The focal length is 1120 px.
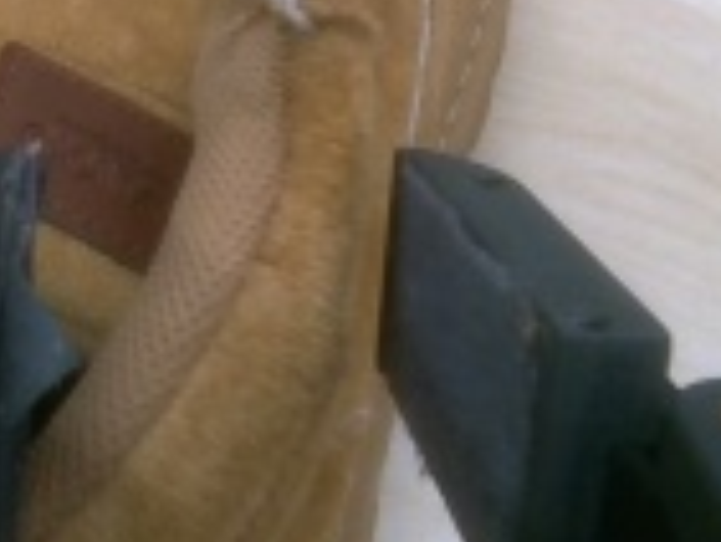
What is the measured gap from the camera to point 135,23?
172 millimetres

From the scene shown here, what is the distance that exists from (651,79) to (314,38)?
0.555 ft

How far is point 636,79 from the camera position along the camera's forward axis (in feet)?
0.857

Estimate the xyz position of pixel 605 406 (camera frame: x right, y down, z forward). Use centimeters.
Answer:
(1.5, 0.9, 8.0)

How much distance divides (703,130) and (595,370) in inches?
7.50

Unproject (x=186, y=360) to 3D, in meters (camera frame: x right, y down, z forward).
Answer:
(-0.017, 0.009, 0.108)

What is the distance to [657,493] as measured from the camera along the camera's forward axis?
0.252ft

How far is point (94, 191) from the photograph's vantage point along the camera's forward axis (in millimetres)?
157

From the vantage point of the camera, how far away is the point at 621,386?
0.260 feet

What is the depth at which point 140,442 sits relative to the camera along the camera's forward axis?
0.097 meters

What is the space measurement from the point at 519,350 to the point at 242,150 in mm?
32

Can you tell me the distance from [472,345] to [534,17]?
193 millimetres

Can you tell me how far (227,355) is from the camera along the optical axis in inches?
4.43

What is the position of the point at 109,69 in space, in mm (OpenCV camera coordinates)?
(-39, -31, 169)

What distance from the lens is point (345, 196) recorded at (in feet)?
0.323

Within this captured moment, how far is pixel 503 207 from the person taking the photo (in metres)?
0.096
